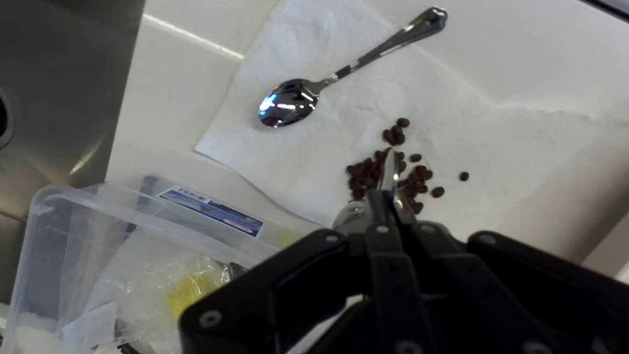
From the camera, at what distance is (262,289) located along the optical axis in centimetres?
9.5

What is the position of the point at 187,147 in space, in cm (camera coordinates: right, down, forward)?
(-11.9, -2.9, 33.0)

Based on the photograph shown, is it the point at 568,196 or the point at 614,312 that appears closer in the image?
the point at 614,312

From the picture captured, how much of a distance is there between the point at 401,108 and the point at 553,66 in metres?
0.125

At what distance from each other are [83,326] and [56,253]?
105mm

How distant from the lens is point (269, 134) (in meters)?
0.321

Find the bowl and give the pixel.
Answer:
(350,214)

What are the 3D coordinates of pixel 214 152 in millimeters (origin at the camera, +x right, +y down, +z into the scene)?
(-93, -24, 328)

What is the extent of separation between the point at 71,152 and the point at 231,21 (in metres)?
0.352

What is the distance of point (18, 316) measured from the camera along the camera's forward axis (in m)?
0.263

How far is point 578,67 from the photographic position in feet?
0.958

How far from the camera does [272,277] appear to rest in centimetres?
10.0

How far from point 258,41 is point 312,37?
0.045 meters

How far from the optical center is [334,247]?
0.380ft

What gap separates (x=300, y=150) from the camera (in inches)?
12.76

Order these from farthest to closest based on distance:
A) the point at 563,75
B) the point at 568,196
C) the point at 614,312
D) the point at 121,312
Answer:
the point at 121,312 > the point at 568,196 > the point at 563,75 > the point at 614,312

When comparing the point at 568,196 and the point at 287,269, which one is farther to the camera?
the point at 568,196

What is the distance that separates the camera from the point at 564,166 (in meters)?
0.317
